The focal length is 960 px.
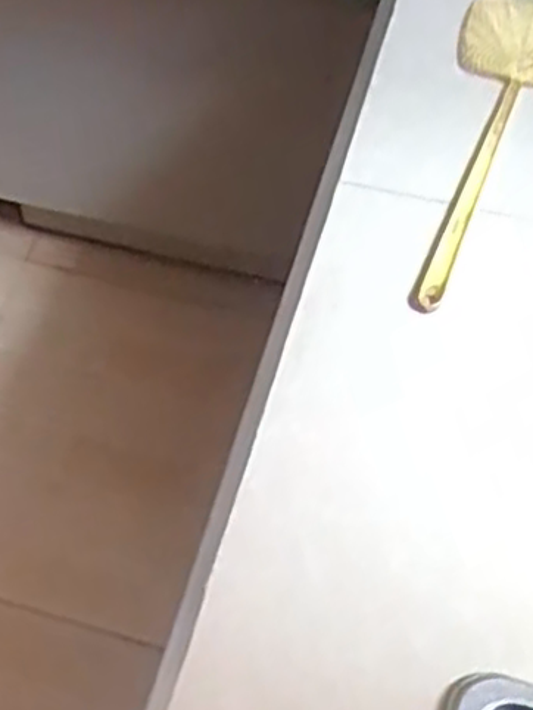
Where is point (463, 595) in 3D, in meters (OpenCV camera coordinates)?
(0.132, 0.162, 0.638)

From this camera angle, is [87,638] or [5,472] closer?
[87,638]

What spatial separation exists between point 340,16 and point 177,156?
1.015ft

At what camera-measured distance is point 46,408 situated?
1537 millimetres

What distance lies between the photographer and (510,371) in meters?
0.731

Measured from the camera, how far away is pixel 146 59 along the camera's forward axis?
1.265 metres

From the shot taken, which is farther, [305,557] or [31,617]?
[31,617]

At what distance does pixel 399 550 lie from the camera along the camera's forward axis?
0.654 m

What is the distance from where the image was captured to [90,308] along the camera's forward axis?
1626 millimetres

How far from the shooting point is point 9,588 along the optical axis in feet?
4.363

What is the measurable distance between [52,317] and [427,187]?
936mm

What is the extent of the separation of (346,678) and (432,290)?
1.017 feet

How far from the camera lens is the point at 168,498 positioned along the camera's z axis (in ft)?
4.698

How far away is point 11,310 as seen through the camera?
160.7cm

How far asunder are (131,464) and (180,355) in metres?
0.215

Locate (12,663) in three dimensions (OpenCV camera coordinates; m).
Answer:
(-0.351, 0.426, 1.272)

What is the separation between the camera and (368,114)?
0.871 metres

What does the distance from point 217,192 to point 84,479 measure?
49.9cm

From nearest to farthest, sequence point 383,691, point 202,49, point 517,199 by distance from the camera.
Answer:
point 383,691 < point 517,199 < point 202,49

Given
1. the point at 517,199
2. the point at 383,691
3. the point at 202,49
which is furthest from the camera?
the point at 202,49

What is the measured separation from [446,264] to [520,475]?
0.602 feet

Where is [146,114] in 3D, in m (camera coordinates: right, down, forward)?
(-0.169, -0.334, 1.371)
